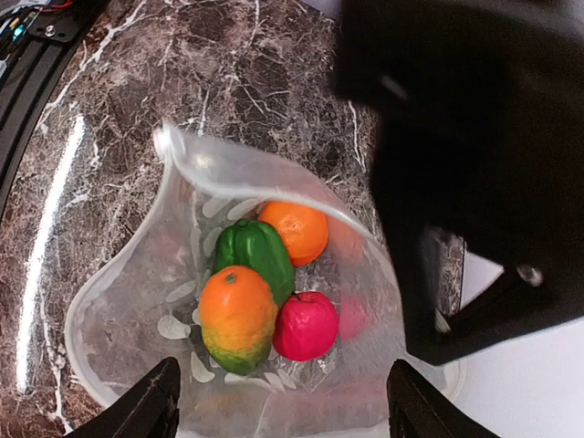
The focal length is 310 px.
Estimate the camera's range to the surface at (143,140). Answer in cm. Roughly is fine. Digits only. 31
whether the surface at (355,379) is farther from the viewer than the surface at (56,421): yes
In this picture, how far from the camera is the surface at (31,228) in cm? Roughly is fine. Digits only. 24
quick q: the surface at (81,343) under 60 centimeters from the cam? yes
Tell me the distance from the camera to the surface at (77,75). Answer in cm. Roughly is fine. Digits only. 28
